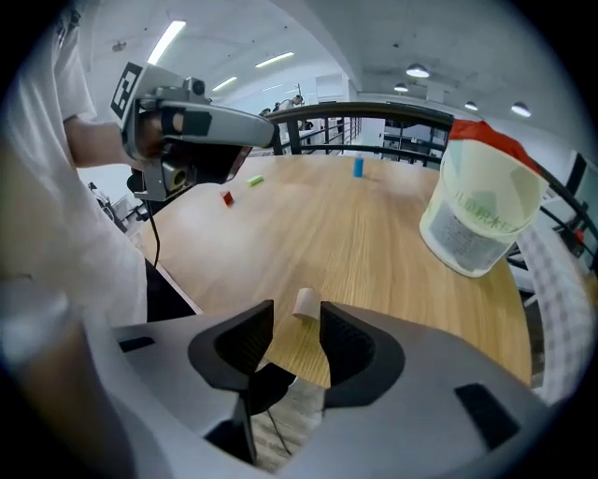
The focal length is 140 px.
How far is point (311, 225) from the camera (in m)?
0.293
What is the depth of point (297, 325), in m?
0.161
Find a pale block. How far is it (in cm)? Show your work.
Location: (305, 303)
Edges: (305, 317), (309, 288)
Span in the image = √((309 − 305)² + (317 − 288)²) = 29 px
Physical span ≈ 3.6 cm
Depth = focal length × physical span / span in the image = 140 × 3.6 / 29 = 17.4 cm
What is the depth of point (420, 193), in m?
0.335
